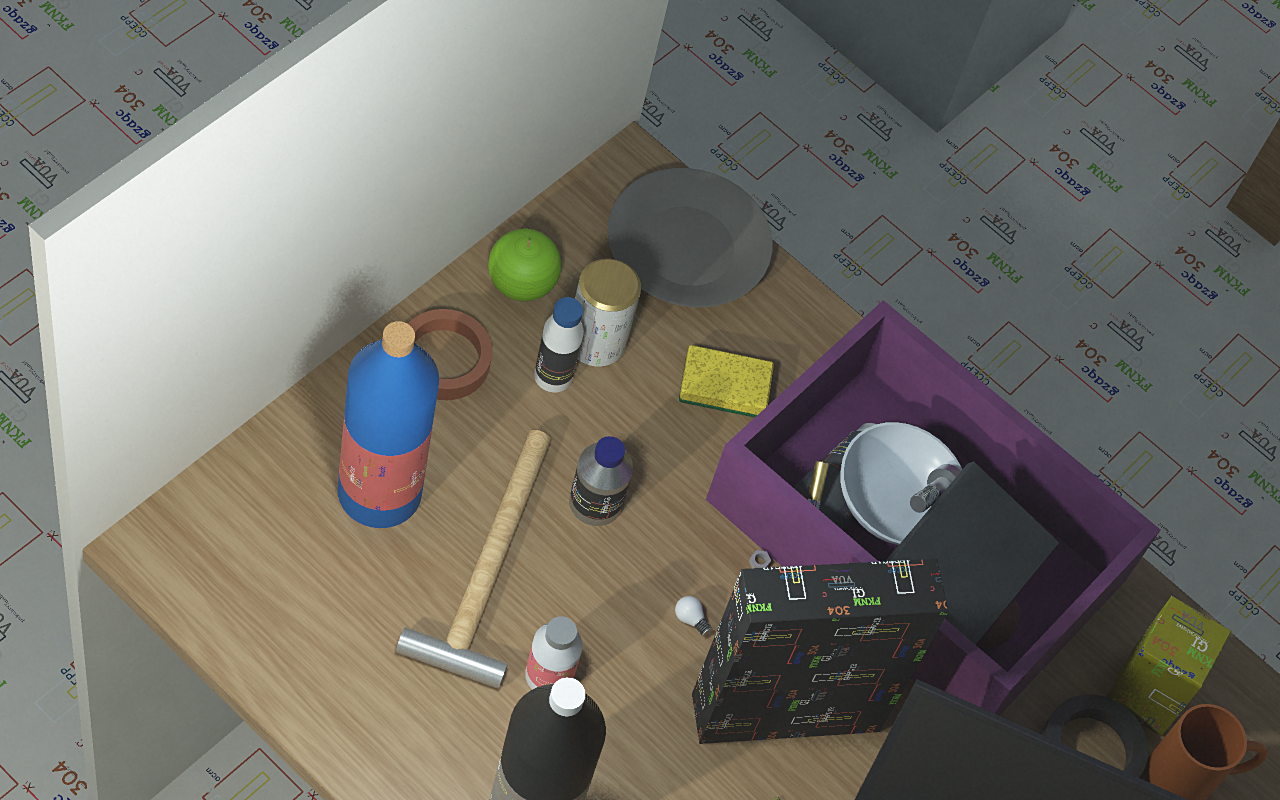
What is the distance between the camera and the bottle at <554, 653>?
8.3 feet
Can you tell how far the sponge at <726, 381> is from the camera?
9.1 feet
Give an estimate of the distance between the bottle at <554, 653> and the surface at <912, 210>.
5.4 feet
Estimate how far the sponge at <726, 381> lies from the plate at <690, 237> in the physical scene.
0.7 feet
More than 20 feet between the camera and the plate at <690, 237>?
No
